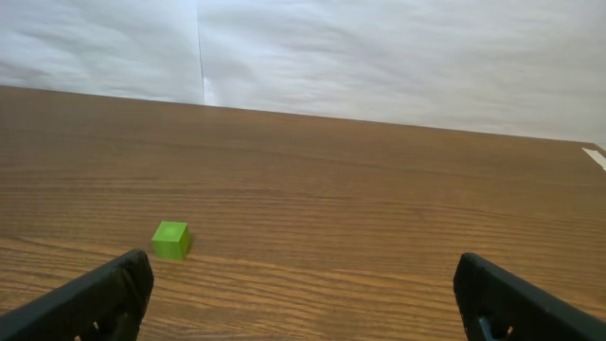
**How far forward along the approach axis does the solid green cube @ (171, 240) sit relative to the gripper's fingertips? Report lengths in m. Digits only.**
0.155

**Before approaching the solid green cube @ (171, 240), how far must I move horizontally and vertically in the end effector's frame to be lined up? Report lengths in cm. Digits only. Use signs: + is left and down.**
[12.7, 12.2]

